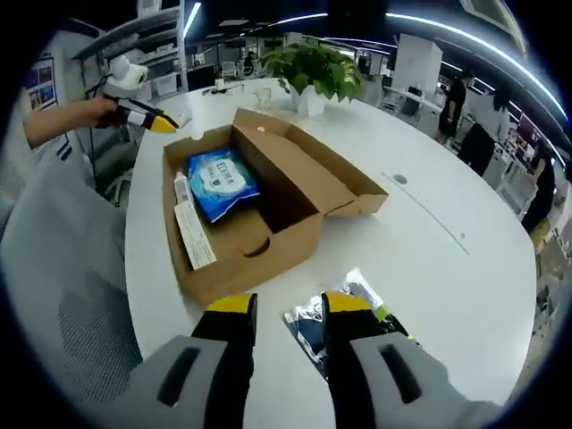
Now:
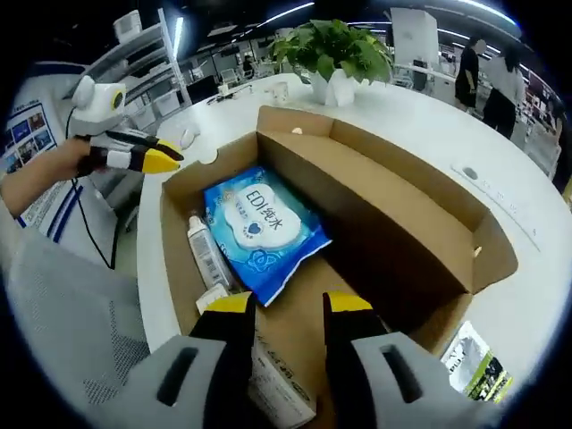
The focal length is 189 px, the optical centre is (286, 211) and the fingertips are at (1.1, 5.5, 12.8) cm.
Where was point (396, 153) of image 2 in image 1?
[328, 154]
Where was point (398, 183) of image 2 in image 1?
[320, 173]
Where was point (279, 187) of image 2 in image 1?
[238, 162]
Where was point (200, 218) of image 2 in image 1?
[184, 173]
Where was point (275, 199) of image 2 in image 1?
[234, 169]
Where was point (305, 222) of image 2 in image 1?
[247, 183]
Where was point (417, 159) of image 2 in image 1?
[342, 159]
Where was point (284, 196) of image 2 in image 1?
[240, 168]
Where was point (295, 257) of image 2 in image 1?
[235, 198]
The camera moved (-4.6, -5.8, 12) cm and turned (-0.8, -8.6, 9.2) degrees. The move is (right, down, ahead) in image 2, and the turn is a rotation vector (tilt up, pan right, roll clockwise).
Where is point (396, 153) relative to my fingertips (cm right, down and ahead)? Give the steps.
Same point in image 1: (328, 154)
Lens distortion: too large to triangulate
Estimated depth ≈ 23.1 cm
Right of the camera ≈ 15.9 cm
Down from the camera ≈ -8.5 cm
Offset = (right, down, depth) - fingertips = (15.9, -8.5, 23.1) - (1.1, 5.5, 12.8) = (14.8, -14.0, 10.3) cm
Would closing now pinch that exact spot? no
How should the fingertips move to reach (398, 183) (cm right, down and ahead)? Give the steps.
Same point in image 1: (320, 173)
Lens distortion: too large to triangulate
Estimated depth ≈ 20.8 cm
Right of the camera ≈ 14.2 cm
Down from the camera ≈ -3.5 cm
Offset = (right, down, depth) - fingertips = (14.2, -3.5, 20.8) - (1.1, 5.5, 12.8) = (13.1, -9.0, 8.0) cm
Would closing now pinch that exact spot? no
